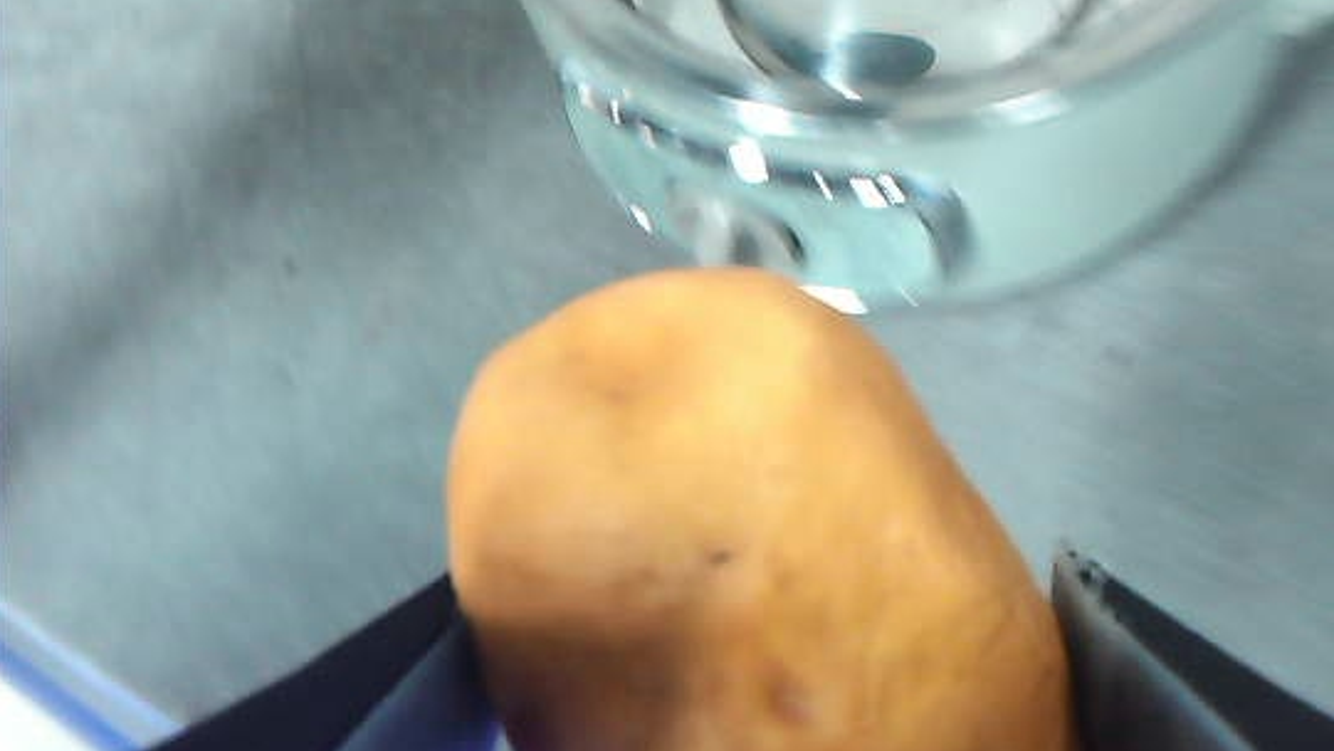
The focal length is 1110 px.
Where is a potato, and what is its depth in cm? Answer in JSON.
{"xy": [771, 648], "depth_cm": 9.3}
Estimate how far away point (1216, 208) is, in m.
0.380
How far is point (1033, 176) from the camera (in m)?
0.282
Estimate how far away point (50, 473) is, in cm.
41.1
